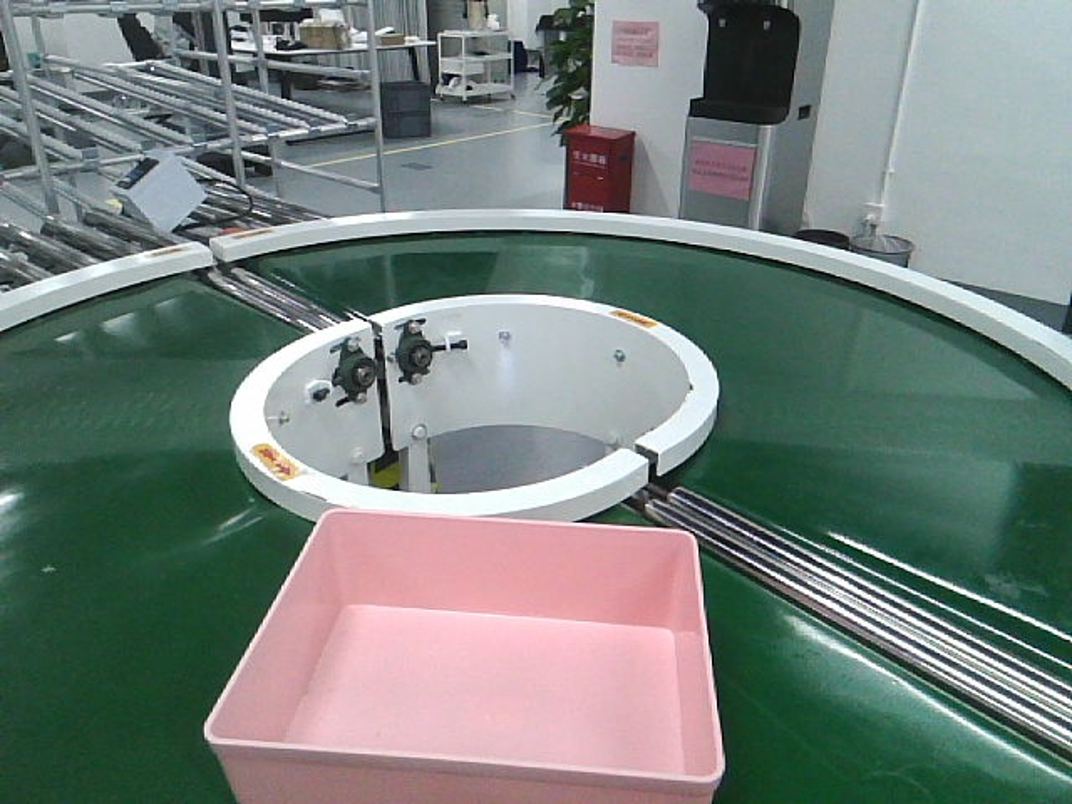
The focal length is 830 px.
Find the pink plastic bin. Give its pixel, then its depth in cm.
(404, 657), 70.0 cm
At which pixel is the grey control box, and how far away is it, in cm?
(161, 188), 196.7 cm
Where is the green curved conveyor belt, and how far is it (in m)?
(896, 436), 1.055 m
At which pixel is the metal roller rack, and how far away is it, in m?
(233, 92), 2.442 m
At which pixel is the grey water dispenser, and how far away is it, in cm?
(749, 141), 328.3 cm
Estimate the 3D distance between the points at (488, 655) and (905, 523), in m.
0.483
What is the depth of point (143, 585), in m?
0.796
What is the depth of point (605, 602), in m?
0.725
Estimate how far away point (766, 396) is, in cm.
113.5
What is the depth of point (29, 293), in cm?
136.3
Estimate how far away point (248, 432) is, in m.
0.969
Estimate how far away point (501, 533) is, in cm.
71.1
